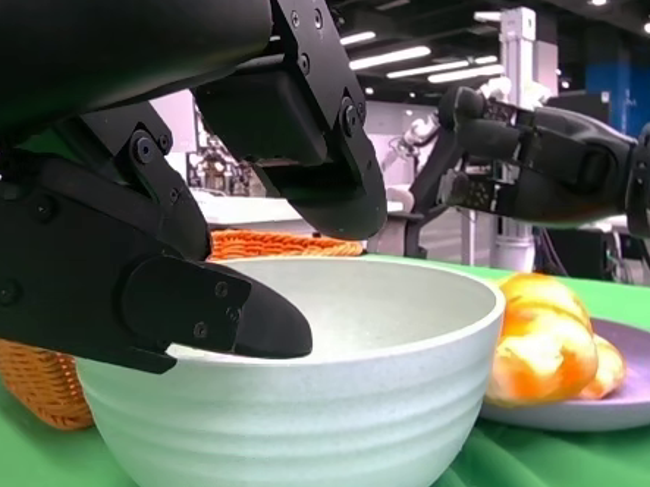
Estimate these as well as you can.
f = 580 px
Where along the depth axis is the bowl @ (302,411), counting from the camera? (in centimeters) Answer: Its depth is about 18 cm.
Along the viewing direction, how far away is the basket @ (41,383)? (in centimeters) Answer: Estimated at 33 cm.
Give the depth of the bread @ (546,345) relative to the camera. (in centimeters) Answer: Depth: 31 cm.
